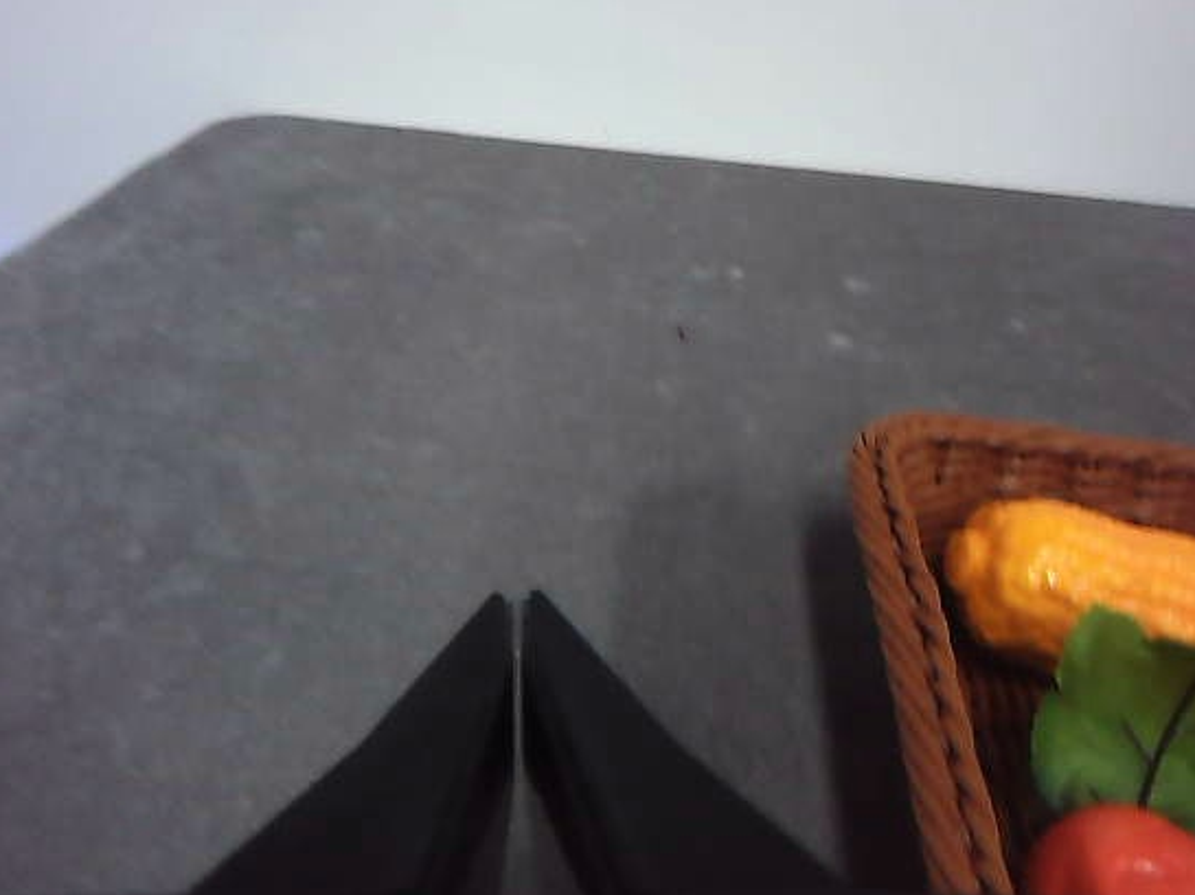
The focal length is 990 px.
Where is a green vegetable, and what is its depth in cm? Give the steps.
Location: (1119, 731)
Edge pixels: (1114, 801), (1142, 630)
Size in pixels = √((1142 - 1114)² + (801 - 630)²) = 173 px
Actual size ≈ 3.8 cm
Depth = focal length × actual size / size in pixels = 990 × 3.8 / 173 = 21.7 cm
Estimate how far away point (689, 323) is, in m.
0.506
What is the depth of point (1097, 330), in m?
0.528
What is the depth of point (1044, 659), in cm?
27.3
